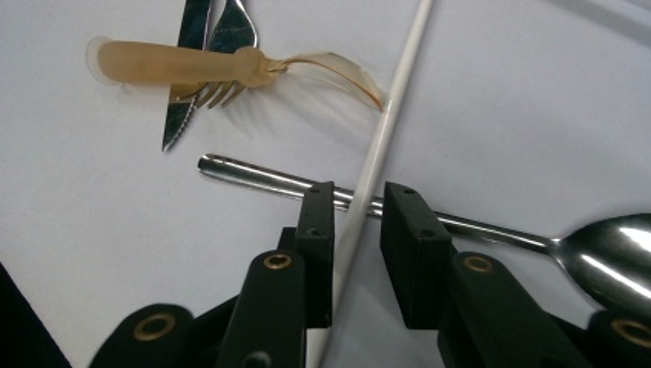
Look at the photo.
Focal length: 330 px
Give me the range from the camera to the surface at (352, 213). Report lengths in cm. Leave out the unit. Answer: 12.1
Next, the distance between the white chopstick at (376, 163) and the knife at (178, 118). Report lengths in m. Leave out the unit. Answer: 0.088
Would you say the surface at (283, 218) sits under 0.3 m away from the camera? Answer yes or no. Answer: Yes.
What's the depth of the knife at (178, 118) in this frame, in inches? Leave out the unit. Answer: 5.8
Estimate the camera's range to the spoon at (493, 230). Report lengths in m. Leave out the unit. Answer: 0.111
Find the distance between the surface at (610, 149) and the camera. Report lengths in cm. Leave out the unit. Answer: 11.6
